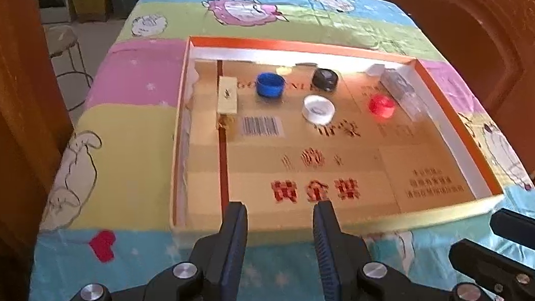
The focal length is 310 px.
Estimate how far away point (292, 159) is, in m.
0.27
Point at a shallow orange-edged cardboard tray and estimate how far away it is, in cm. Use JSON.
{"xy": [464, 161], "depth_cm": 30.6}
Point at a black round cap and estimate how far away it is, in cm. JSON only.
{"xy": [326, 80], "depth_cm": 34.9}
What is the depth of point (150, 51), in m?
0.35
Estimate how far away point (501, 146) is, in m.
0.36
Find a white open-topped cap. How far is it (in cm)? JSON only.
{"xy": [319, 109], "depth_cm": 30.2}
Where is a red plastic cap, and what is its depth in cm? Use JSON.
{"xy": [382, 106], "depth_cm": 33.1}
